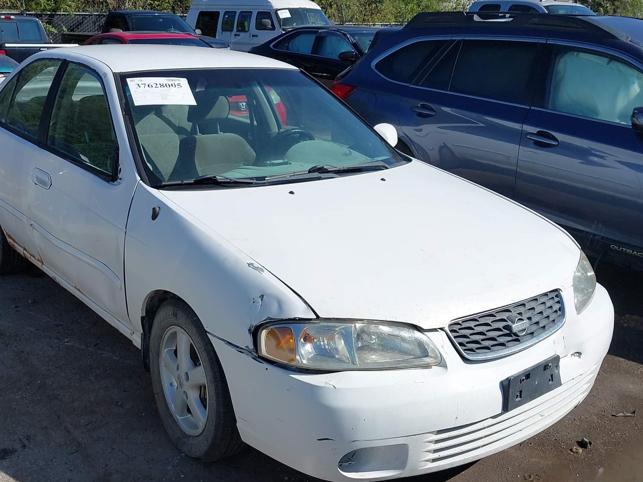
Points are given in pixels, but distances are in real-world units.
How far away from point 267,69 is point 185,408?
2138 millimetres

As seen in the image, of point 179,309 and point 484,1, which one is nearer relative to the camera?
point 179,309

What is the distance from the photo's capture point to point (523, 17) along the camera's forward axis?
227 inches

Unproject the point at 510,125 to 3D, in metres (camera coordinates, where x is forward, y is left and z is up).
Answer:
(5.49, -1.36, 0.84)

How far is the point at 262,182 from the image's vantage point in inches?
142

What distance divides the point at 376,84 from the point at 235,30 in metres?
12.8

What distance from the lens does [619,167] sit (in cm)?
493

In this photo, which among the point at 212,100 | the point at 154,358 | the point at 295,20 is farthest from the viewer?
the point at 295,20

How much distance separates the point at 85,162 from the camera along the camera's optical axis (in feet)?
12.5

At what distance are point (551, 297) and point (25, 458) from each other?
2.40m

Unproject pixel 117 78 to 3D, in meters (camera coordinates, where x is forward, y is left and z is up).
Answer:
(3.83, 1.07, 0.85)

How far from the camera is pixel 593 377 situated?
3316 millimetres

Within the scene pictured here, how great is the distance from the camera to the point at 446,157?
5876 millimetres

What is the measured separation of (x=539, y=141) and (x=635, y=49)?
2.69 ft

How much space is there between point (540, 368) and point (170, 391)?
1.60m

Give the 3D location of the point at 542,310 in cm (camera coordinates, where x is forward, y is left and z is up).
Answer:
(304, -89, -28)

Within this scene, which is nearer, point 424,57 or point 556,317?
point 556,317

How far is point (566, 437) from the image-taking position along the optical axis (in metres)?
3.67

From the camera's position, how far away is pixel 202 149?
3.70m

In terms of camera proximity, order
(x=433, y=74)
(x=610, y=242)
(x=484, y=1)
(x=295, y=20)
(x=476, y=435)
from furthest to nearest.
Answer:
1. (x=484, y=1)
2. (x=295, y=20)
3. (x=433, y=74)
4. (x=610, y=242)
5. (x=476, y=435)

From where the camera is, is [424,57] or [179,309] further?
[424,57]

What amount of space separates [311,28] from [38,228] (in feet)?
30.8

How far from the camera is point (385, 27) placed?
50.0 ft
